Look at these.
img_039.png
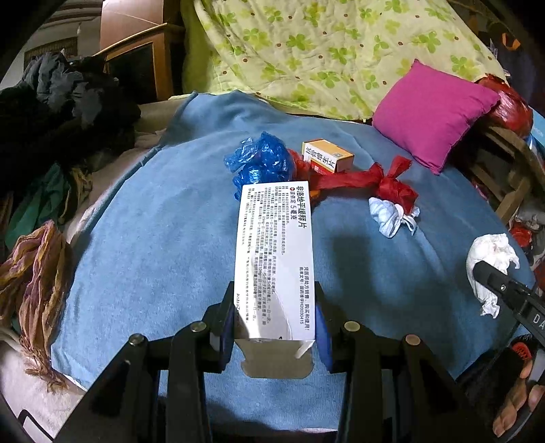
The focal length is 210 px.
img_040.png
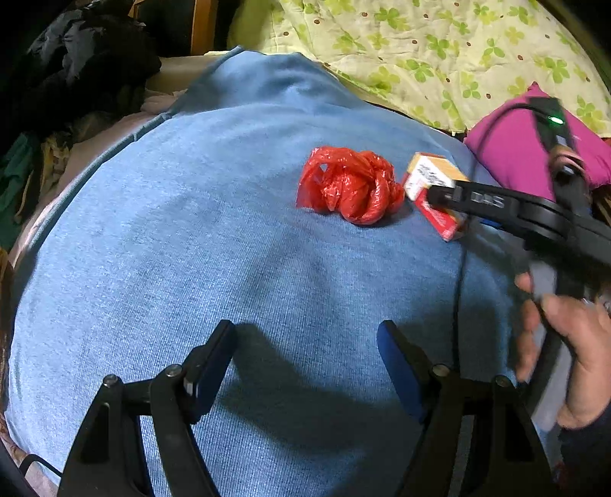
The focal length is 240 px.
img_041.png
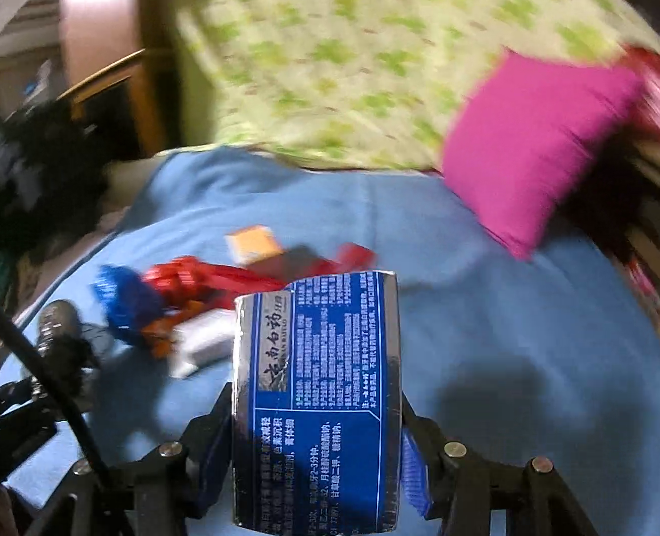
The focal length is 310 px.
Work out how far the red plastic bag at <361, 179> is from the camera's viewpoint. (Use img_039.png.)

approximately 266 mm

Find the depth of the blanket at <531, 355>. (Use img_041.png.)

approximately 250 mm

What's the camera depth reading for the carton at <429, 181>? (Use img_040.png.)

approximately 186 mm

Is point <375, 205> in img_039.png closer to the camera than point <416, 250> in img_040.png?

nope

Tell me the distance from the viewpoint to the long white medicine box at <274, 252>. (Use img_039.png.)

approximately 113 mm

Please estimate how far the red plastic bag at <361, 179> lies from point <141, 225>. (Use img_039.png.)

approximately 315 mm

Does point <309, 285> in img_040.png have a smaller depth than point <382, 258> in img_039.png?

yep

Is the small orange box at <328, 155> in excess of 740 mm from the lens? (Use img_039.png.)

nope

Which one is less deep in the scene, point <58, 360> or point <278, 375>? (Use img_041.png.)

point <278, 375>

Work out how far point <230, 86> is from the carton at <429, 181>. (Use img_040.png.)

approximately 403 mm

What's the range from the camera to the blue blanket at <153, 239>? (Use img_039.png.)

approximately 238 mm

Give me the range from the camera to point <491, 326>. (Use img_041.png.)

approximately 285 mm

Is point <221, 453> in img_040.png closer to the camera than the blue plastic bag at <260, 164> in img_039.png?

yep

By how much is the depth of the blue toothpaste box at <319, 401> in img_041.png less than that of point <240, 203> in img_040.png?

92 mm

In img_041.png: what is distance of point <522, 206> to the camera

approximately 378 mm

